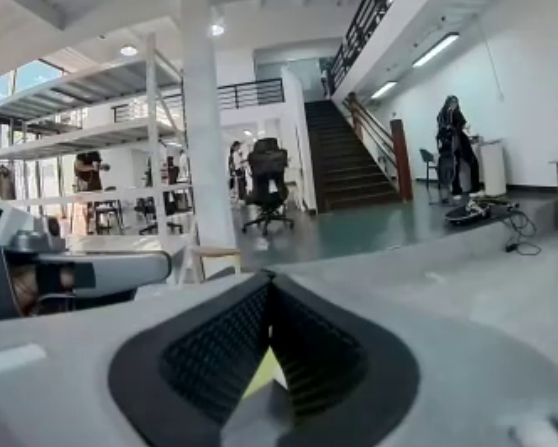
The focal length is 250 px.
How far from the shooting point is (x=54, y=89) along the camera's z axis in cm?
139.3

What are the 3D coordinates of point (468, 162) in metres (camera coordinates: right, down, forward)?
(2.666, -0.714, 3.037)

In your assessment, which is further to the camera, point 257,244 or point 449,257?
point 257,244

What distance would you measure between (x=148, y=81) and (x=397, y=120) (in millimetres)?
3511

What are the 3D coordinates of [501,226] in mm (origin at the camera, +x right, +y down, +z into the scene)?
(2067, 148, 1997)

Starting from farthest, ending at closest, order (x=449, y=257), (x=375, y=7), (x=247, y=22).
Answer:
(x=247, y=22)
(x=375, y=7)
(x=449, y=257)

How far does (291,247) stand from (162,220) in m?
1.368

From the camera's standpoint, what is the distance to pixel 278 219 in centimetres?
354.5

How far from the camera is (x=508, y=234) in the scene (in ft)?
6.600

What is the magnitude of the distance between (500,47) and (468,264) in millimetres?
2892

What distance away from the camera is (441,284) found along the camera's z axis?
75.51 inches

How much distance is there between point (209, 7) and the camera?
5.439 feet

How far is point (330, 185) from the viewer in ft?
13.839

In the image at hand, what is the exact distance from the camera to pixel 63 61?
481.2 cm

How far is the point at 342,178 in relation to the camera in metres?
4.295

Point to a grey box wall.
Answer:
(246,437)

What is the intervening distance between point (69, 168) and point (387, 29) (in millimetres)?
8396

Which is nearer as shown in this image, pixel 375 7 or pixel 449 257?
pixel 449 257
